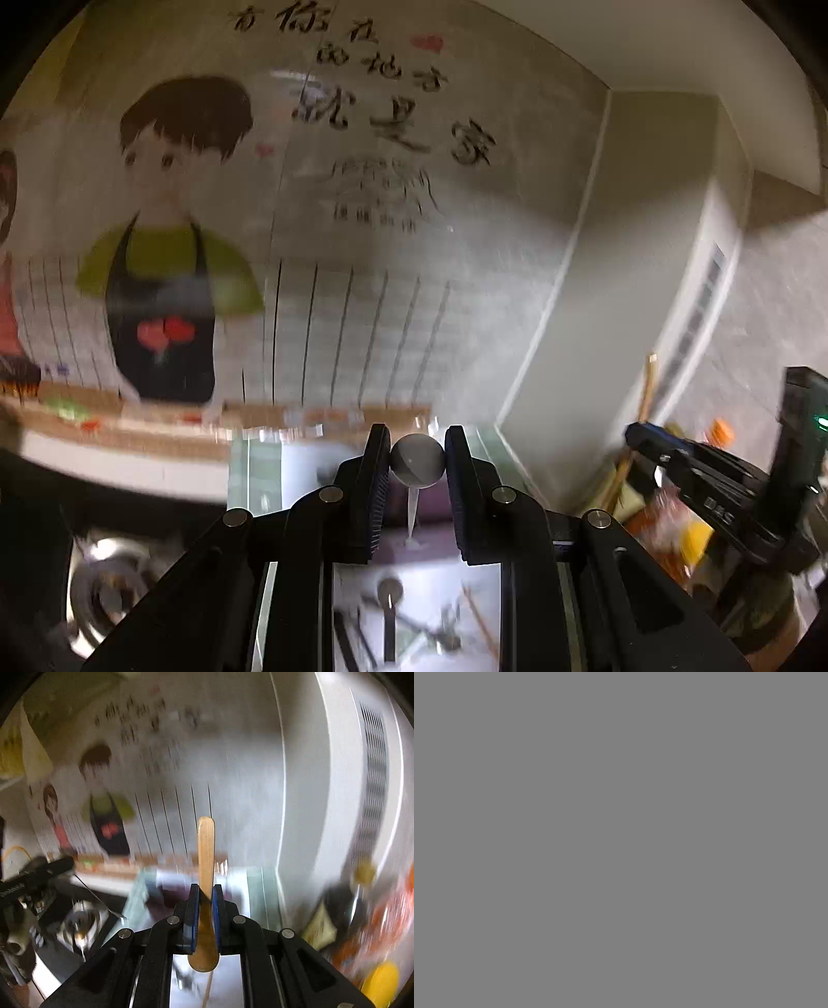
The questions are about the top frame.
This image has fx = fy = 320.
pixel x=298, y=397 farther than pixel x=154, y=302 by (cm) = 13
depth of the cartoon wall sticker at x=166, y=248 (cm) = 25
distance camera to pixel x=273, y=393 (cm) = 39
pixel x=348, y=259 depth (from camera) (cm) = 33
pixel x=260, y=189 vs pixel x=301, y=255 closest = pixel x=260, y=189
